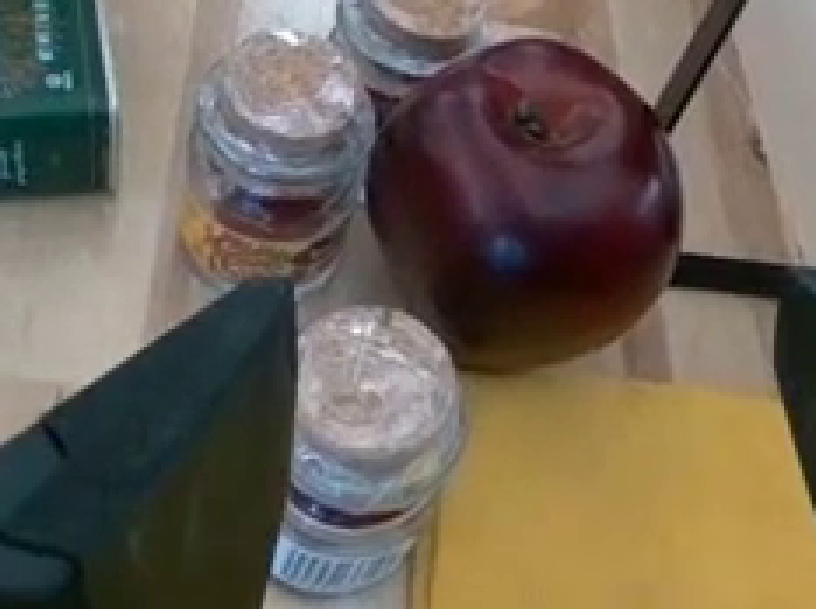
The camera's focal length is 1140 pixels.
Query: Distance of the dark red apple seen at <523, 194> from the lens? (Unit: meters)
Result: about 0.226 m
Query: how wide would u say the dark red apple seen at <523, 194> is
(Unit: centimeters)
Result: about 6.4 cm
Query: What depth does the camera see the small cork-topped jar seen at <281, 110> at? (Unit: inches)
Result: about 9.4 in
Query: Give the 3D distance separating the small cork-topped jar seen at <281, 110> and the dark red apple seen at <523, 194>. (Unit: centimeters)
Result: about 5.4 cm
